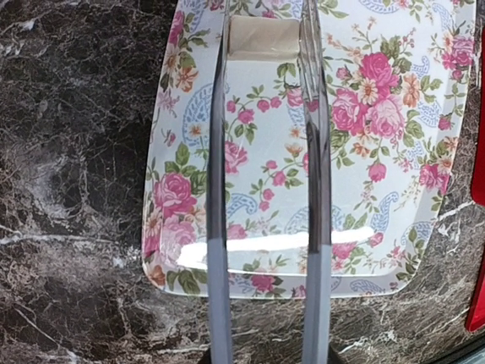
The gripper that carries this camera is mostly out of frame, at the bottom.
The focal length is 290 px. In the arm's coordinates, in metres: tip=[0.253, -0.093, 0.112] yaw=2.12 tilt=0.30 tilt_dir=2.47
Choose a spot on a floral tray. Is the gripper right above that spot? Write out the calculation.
Floral tray: at (399, 55)
Going straight down, the gripper lands at: (225, 245)
Offset right in the image ≈ 0.124 m
Offset up in the image ≈ 0.124 m
Image right, in the arm's axes = (cos(yaw), sin(yaw)) = (cos(2.12), sin(2.12)) = (-0.522, 0.853)
Image up, in the arm's axes = (-sin(yaw), cos(yaw)) = (-0.853, -0.522)
Move = offset right · image right + offset up · image up = 0.124 · (-0.522, 0.853) + 0.124 · (-0.853, -0.522) = (-0.170, 0.041) m
Goal = tip + move = (0.253, -0.093) + (-0.170, 0.041) = (0.083, -0.052) m
Length of the move = √((-0.170)² + 0.041²) = 0.175 m
Lined up (within 0.02 m)? 0.175 ≥ 0.02, so no
